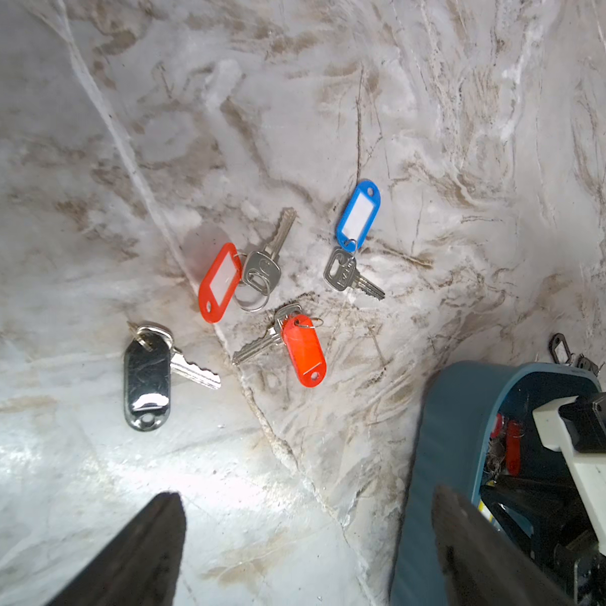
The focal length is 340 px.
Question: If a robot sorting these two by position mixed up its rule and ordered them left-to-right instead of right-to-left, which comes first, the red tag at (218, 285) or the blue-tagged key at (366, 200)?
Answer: the red tag

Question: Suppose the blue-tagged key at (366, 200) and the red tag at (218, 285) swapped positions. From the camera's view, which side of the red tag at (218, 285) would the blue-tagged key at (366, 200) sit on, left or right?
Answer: left

